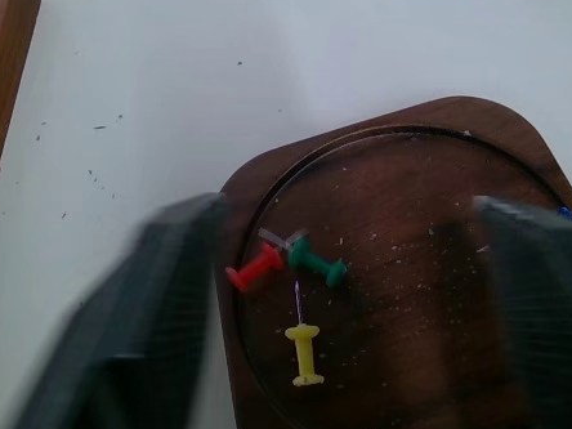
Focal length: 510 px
Relative to the wooden tray seen at (400,294), the spot at pixel (196,139) is further back by 0.048 m.
Relative to the spot at pixel (454,324), the spot at pixel (14,214) is further back by 0.054 m.
Relative to the spot at pixel (363,300), the spot at pixel (182,43) is further back by 0.071 m.
Seen from the camera, the spot at pixel (418,124) lies at a depth of 0.137 m.
Measured from the camera, the spot at pixel (389,101) is 0.158 m away.
